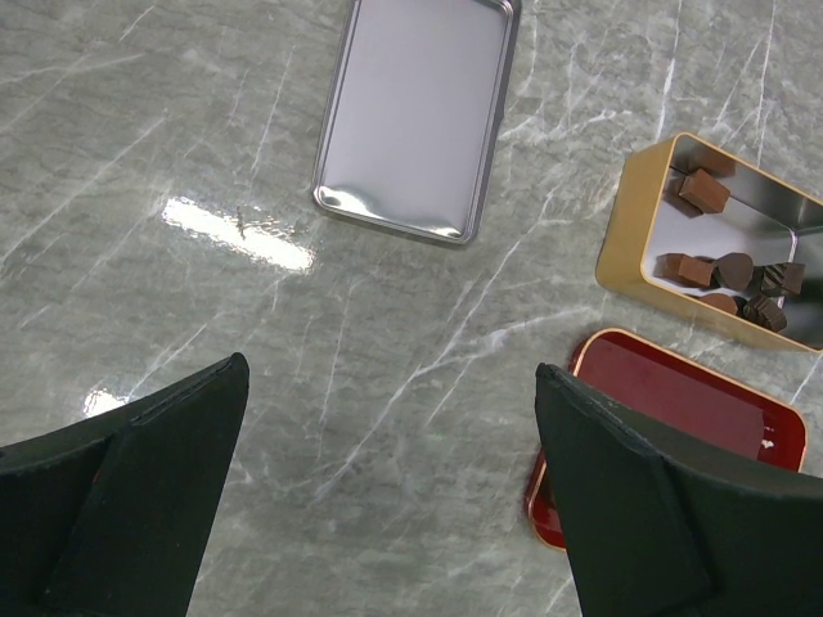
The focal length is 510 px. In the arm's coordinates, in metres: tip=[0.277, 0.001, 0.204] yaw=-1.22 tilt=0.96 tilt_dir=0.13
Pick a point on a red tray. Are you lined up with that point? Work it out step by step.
Red tray: at (652, 379)
Where the gripper would land if lowered vertically: (315, 351)
Offset right in the picture ≈ 0.268 m
Offset up in the picture ≈ -0.022 m
Picture right, in the arm's axes = (cos(yaw), sin(yaw)) = (cos(-1.22), sin(-1.22)) = (0.344, -0.939)
Picture up, in the arm's axes = (-sin(yaw), cos(yaw)) = (0.939, 0.344)
Move = offset right × picture right + offset up × picture up = 0.268 × (0.344, -0.939) + (-0.022) × (0.939, 0.344) = (0.072, -0.259) m
New position = tip + move = (0.277, 0.001) + (0.072, -0.259) = (0.349, -0.258) m
Length of the move = √(0.072² + (-0.259)²) = 0.269 m
Lined up (within 0.02 m)? 0.269 ≥ 0.02, so no
